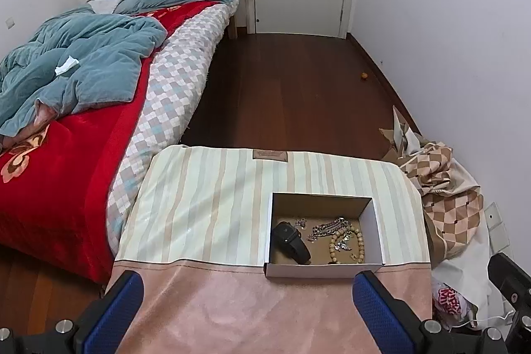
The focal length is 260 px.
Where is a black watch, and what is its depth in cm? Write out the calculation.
Location: (287, 238)
Opposite edges: (275, 226), (309, 260)
Size in pixels = √((309 − 275)² + (260 − 226)²) = 48 px
Real size ≈ 7.7 cm
Depth = focal length × real size ÷ size in pixels = 260 × 7.7 ÷ 48 = 41.7 cm
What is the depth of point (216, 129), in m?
1.25
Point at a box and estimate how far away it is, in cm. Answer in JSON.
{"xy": [287, 206], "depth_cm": 43.1}
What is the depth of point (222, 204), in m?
0.47
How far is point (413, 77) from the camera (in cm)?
107.8
